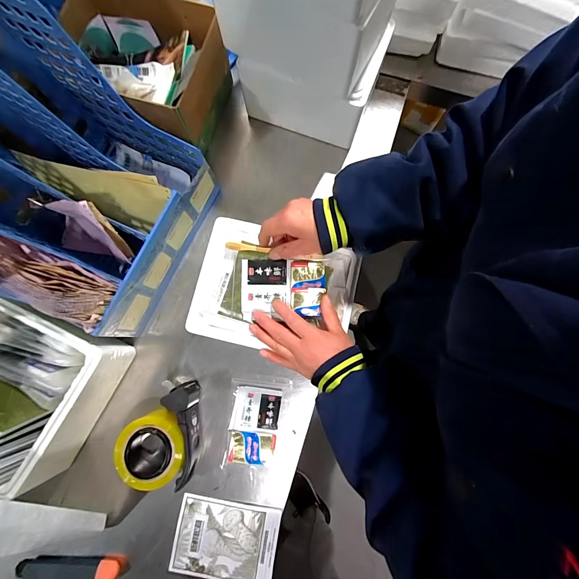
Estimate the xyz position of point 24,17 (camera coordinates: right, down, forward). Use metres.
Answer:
(-0.307, -0.315, 0.354)

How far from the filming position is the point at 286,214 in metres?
0.374

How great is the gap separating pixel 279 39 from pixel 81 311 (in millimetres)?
479

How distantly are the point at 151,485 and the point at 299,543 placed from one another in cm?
60.8

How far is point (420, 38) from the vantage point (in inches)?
23.33

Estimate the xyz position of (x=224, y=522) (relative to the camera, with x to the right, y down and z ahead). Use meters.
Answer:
(-0.107, 0.386, 0.505)

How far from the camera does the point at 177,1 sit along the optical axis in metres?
0.488

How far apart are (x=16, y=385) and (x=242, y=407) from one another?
33.0 cm

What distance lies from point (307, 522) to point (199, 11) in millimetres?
1416

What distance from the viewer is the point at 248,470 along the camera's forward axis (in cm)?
51.7

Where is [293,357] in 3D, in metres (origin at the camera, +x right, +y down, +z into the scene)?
(0.005, 0.092, 0.409)

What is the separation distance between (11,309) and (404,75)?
0.821 m

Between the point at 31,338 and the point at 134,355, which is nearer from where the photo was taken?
the point at 31,338

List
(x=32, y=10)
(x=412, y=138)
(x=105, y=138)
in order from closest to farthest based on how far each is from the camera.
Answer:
(x=32, y=10) → (x=105, y=138) → (x=412, y=138)

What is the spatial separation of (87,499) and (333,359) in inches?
20.08

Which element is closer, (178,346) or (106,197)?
(106,197)

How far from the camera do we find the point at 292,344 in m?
0.404

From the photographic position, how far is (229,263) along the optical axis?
44.6 cm

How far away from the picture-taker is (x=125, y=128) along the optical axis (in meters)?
0.531

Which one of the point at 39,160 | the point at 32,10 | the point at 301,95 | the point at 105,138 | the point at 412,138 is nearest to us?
the point at 32,10

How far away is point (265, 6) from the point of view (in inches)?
15.86

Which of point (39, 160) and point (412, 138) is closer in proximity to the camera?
point (39, 160)

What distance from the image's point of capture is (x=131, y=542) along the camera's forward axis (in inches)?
20.68
